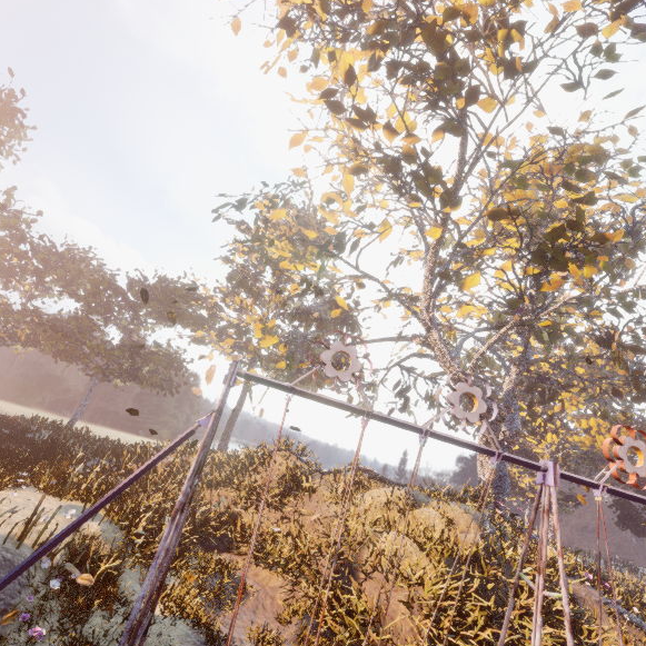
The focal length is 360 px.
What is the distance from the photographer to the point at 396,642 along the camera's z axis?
1006cm

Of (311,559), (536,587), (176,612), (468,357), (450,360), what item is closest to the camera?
(536,587)

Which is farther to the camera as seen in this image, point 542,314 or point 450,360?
point 450,360

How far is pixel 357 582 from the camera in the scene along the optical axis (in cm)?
1141

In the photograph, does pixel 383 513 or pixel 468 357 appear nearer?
pixel 383 513

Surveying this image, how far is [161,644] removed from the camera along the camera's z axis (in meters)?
7.90

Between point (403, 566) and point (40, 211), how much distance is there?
4199cm

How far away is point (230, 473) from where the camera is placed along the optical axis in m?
19.4

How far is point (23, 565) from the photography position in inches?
186

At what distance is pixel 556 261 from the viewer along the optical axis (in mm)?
14650

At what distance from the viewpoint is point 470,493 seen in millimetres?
21597

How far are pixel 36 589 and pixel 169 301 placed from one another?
3398 cm

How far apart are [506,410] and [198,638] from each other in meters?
22.7

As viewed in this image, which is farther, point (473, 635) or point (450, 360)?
point (450, 360)

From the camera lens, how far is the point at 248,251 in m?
45.1

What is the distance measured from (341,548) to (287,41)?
2014 centimetres

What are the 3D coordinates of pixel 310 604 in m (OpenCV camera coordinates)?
(-0.41, 9.45, 11.66)

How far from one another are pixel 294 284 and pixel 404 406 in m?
12.5

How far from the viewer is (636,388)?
924 inches

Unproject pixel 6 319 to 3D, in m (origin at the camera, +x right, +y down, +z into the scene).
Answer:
(-33.80, -0.30, 37.48)

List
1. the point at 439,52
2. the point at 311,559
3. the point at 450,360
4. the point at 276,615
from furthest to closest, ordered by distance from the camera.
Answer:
the point at 450,360
the point at 311,559
the point at 439,52
the point at 276,615

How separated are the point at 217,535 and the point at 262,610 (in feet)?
15.1

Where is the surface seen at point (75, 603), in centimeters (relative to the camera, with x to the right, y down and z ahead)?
(-593, 672, 825)
